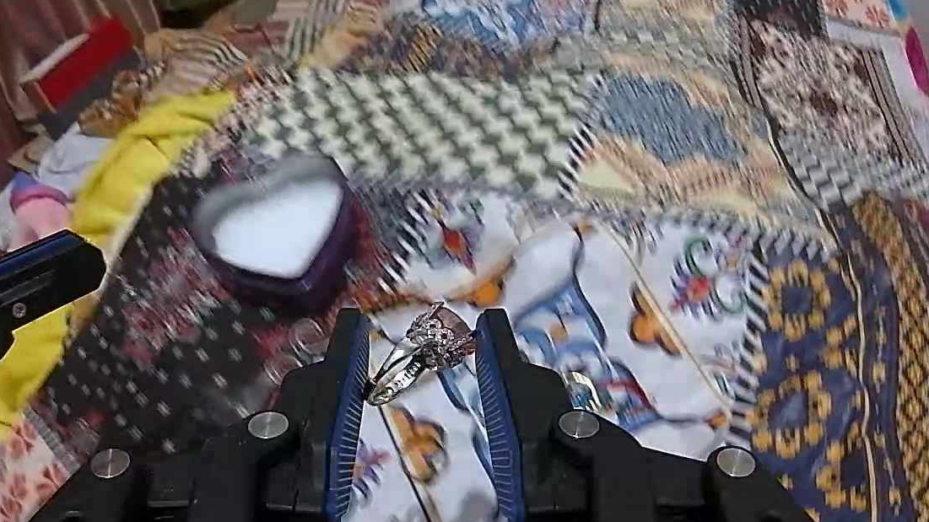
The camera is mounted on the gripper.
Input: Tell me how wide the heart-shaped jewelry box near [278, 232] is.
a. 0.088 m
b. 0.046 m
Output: a.
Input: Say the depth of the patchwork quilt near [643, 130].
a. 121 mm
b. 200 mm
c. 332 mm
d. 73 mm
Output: c.
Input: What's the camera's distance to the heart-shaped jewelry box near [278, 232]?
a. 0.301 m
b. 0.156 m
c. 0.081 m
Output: a.
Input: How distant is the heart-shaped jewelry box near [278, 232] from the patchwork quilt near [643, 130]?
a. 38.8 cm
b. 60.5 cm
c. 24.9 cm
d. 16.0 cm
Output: c.
